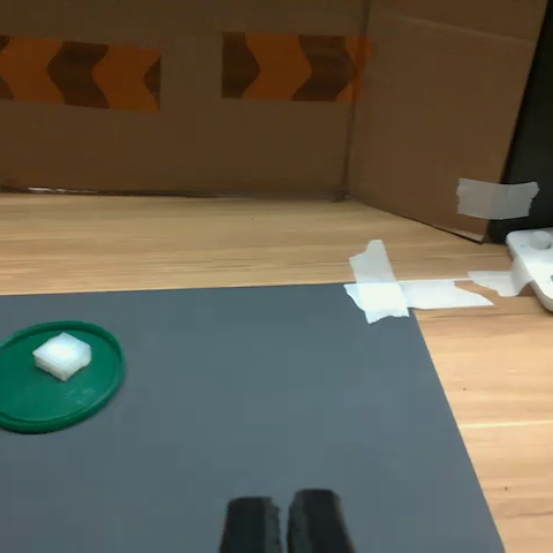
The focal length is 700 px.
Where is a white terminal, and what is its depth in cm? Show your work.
Position in the image: (62, 354)
Endpoints: (44, 369), (82, 342)
Apparent span = sqrt((82 - 44)^2 + (369 - 342)^2) = 47 px
True span: about 2.9 cm
Depth = focal length * true span / apparent span = 700 * 2.9 / 47 = 43.2 cm
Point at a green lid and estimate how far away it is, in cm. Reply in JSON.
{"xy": [19, 396], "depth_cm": 42.1}
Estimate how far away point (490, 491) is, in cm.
37.4
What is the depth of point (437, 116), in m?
0.51
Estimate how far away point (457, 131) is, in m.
0.51
